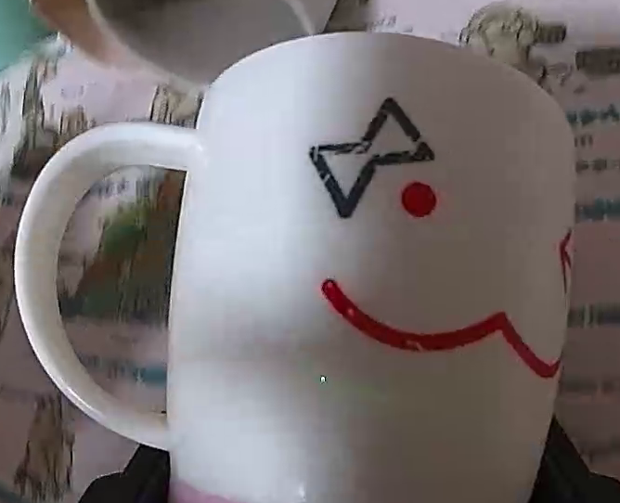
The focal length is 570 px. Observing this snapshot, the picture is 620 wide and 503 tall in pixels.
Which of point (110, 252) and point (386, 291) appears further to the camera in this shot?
point (110, 252)

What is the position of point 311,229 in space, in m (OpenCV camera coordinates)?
(0.000, -0.003, 0.081)

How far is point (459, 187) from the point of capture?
0.080 metres

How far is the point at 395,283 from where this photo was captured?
0.256 ft

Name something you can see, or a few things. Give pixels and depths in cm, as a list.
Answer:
- white mug [358, 315]: 7.8 cm

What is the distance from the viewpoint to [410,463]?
76 millimetres

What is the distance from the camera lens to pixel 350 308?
78 mm

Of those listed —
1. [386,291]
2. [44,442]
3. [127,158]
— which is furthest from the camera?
[44,442]

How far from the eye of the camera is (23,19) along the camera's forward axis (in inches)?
13.35

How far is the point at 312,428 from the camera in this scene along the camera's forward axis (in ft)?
0.255

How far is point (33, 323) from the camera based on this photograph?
4.07 inches

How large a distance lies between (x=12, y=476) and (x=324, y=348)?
18.6 centimetres

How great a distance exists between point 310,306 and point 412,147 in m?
0.027

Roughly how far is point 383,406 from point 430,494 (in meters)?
0.015

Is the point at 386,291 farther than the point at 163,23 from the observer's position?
No

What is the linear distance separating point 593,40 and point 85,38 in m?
0.226

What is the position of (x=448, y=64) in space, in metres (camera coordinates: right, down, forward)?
(0.021, -0.029, 0.081)

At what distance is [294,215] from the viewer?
0.082 metres
